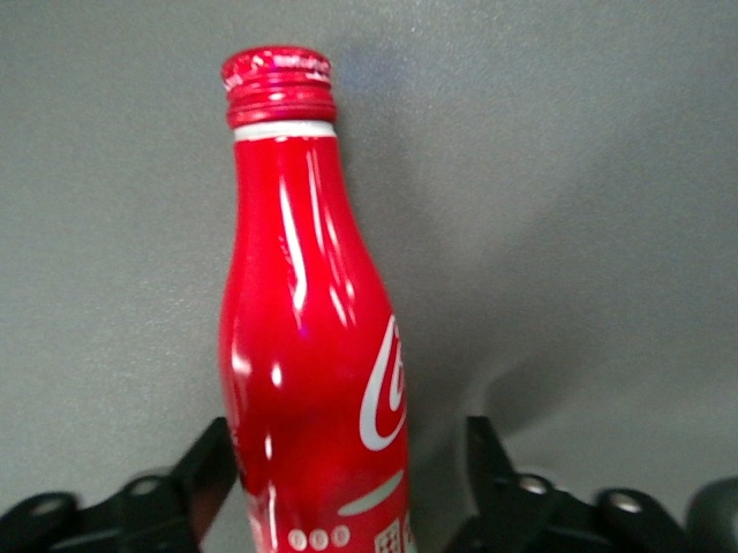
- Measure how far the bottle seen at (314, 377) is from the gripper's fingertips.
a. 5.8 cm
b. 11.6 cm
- a
